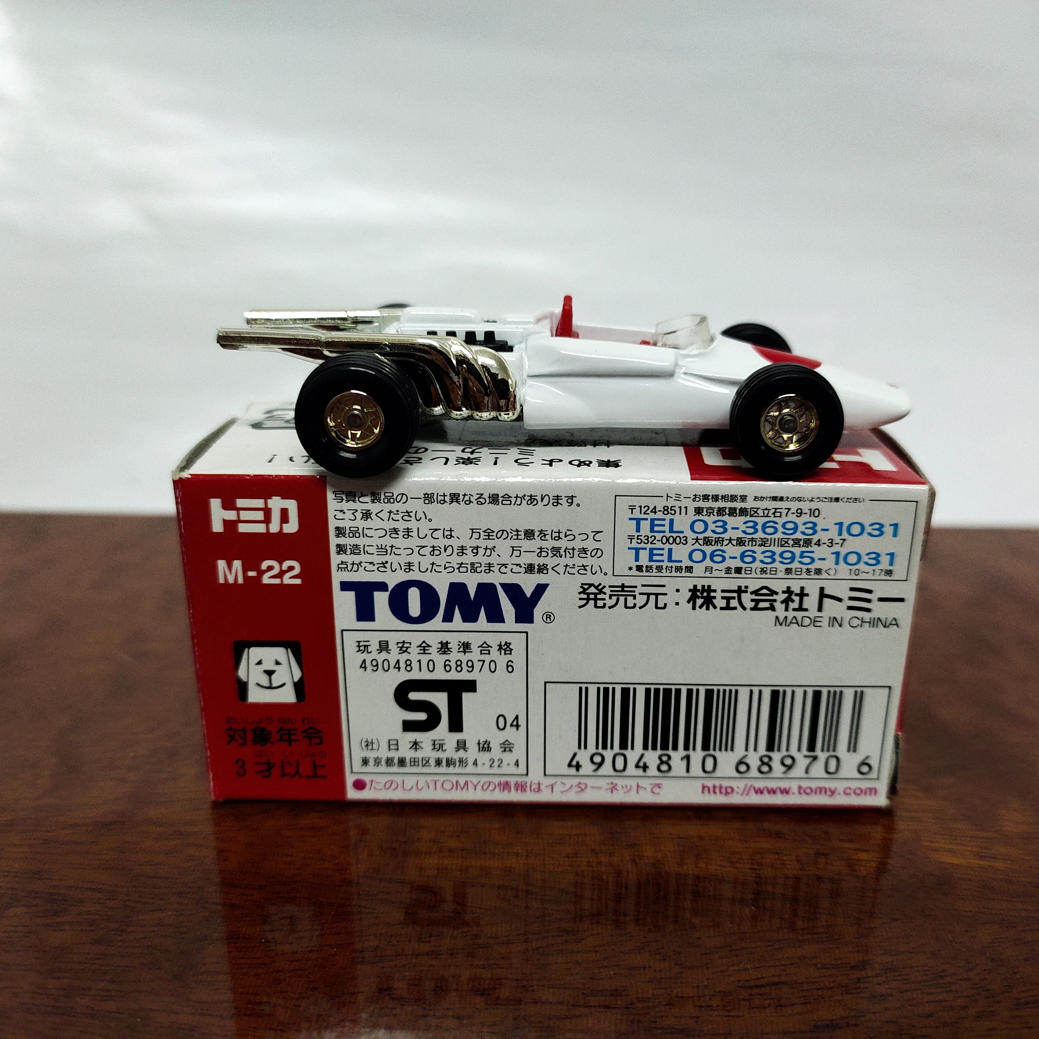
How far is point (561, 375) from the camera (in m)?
0.11
